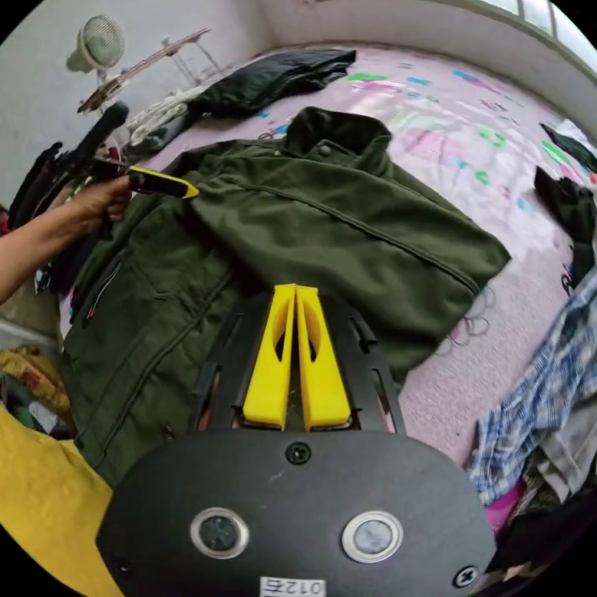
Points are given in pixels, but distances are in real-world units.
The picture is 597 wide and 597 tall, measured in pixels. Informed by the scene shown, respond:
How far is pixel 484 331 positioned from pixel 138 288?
0.466 metres

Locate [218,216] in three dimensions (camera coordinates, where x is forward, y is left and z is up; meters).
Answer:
(0.275, 0.113, 0.115)

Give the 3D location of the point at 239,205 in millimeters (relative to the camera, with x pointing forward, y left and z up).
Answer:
(280, 83, 132)

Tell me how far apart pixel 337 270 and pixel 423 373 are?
136 mm

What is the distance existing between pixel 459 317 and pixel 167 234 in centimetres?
41.4

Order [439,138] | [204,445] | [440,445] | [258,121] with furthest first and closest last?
[258,121] → [439,138] → [440,445] → [204,445]

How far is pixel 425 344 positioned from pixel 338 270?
10.7 centimetres

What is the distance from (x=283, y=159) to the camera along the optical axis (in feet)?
0.897

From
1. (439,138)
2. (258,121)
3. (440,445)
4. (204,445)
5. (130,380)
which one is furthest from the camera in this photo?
(258,121)

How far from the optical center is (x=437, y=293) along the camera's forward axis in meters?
0.175

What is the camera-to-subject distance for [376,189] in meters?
0.211

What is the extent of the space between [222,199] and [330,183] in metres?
0.170

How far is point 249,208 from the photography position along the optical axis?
26.8 cm

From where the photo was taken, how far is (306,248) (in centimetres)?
22.1

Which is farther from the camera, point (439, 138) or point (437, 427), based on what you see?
point (439, 138)

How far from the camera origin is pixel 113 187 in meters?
0.188

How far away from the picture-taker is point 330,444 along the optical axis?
0.048 meters

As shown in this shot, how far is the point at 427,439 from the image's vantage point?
16.5 centimetres

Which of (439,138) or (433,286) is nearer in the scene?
(433,286)

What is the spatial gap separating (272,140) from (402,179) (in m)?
0.266

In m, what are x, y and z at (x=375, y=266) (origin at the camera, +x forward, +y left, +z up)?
(0.199, -0.075, 0.030)

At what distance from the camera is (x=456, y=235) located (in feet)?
0.609

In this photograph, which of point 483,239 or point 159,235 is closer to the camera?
point 483,239
